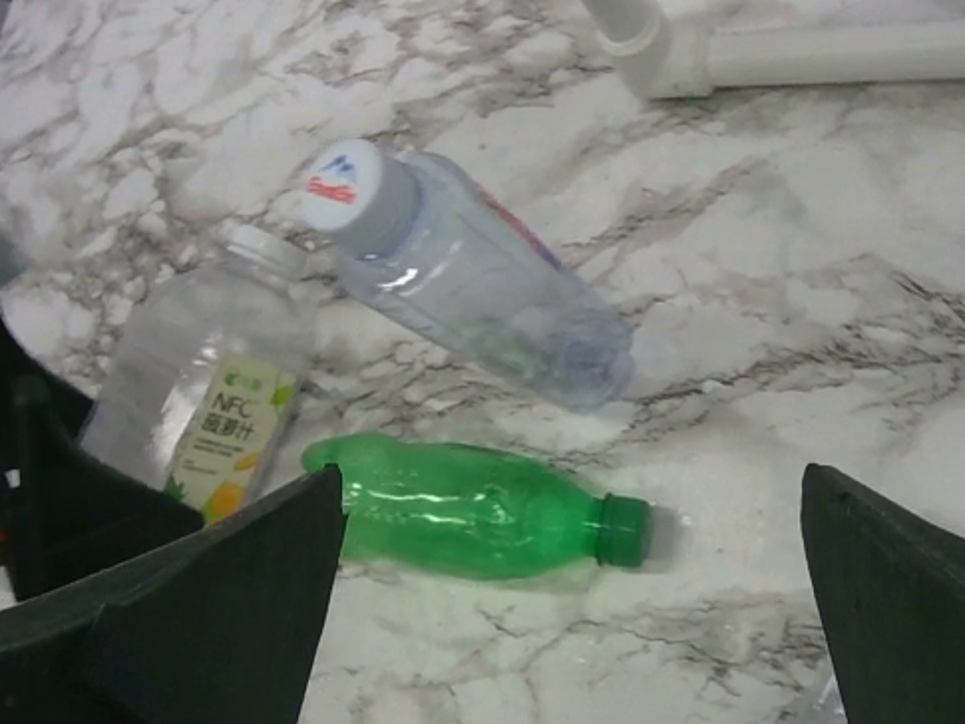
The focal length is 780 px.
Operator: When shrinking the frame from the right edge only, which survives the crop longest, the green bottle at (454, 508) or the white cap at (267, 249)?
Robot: The white cap.
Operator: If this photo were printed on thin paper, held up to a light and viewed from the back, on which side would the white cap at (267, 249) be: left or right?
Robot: Right.
